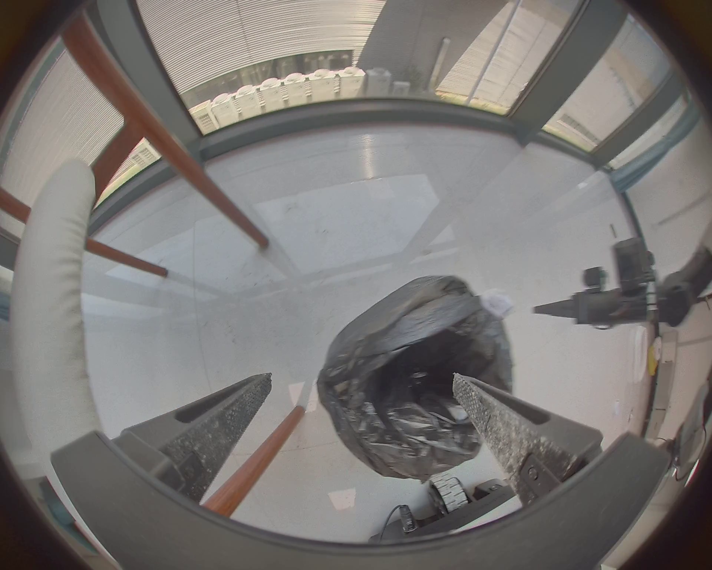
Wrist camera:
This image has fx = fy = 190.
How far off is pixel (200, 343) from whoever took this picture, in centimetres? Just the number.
41.0
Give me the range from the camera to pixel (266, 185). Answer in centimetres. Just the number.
50.1
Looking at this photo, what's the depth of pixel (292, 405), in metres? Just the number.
0.401
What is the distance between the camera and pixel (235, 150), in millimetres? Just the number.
512
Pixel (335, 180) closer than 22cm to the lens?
no
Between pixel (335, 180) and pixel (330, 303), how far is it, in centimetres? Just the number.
35.7
